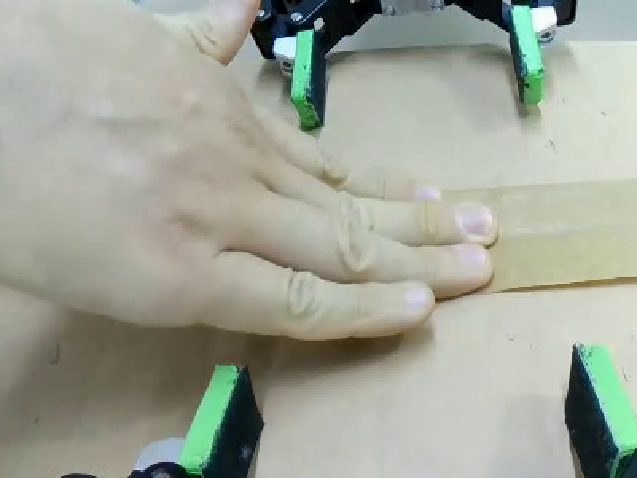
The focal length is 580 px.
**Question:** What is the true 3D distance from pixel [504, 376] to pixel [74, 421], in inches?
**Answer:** That's roughly 4.9 in.

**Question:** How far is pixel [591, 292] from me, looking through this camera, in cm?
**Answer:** I'd estimate 15.9 cm.

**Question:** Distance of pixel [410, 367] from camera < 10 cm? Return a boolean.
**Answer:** false

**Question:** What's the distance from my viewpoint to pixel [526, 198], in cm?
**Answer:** About 19.8 cm from the camera.

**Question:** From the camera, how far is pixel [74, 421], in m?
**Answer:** Estimated at 0.159 m.

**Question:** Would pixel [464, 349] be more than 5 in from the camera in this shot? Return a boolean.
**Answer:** true

